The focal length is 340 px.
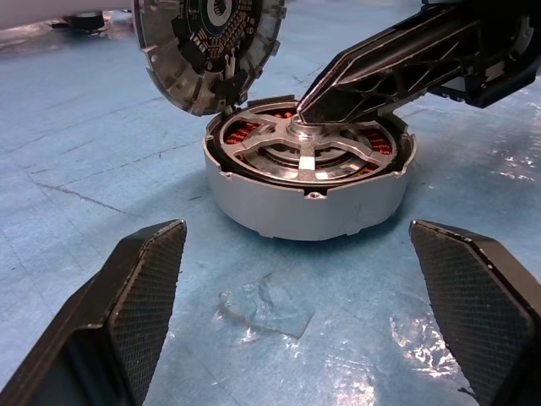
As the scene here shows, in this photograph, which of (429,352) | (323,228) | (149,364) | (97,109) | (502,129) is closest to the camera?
(149,364)

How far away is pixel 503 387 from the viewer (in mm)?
65

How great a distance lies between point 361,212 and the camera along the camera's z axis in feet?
0.41

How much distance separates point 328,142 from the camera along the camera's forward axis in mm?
141

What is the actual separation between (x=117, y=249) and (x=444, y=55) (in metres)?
0.13

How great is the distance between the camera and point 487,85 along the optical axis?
143mm

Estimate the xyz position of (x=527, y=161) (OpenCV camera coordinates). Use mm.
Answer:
(146, -25, 187)

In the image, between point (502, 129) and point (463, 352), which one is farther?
point (502, 129)

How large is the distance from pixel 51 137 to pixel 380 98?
0.712ft

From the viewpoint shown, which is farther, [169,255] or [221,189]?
[221,189]

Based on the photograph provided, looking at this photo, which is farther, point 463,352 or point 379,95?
point 379,95

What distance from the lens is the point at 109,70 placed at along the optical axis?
1.102ft

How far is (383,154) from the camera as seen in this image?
0.14 m

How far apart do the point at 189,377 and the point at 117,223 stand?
86mm

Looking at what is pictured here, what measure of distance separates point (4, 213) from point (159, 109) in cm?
13.0

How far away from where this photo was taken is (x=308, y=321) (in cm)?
11.4

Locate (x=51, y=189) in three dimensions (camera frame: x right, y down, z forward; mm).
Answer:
(-120, -9, 180)

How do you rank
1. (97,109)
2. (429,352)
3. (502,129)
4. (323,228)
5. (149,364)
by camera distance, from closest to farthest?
(149,364) < (429,352) < (323,228) < (502,129) < (97,109)

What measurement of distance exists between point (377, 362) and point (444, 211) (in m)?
0.09

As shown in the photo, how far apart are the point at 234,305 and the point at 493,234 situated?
0.11m

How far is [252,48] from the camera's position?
168 mm

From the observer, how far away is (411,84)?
13.2cm

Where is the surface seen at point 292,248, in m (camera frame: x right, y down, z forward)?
(0.009, 0.018, 0.141)
